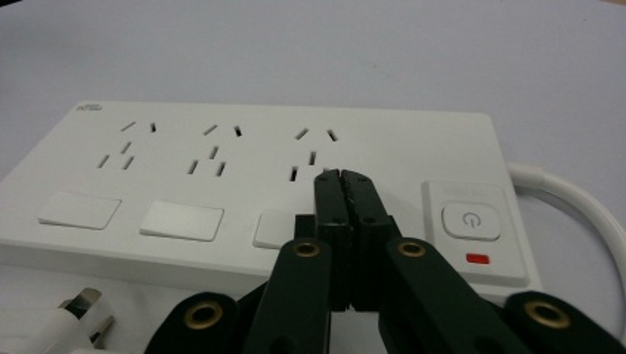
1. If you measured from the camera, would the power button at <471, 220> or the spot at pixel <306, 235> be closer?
the spot at pixel <306, 235>
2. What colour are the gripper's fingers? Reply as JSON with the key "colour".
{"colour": "black"}
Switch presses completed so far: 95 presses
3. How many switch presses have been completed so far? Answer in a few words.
95 presses
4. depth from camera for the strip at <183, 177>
13.1 cm
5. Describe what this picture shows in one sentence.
A black robotic gripper is held in front of a white power strip with several sockets, switches and a cable, lying on a pale surface.
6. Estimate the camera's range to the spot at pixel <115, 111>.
16.4 cm
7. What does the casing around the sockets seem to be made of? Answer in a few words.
Hard, smooth plastic
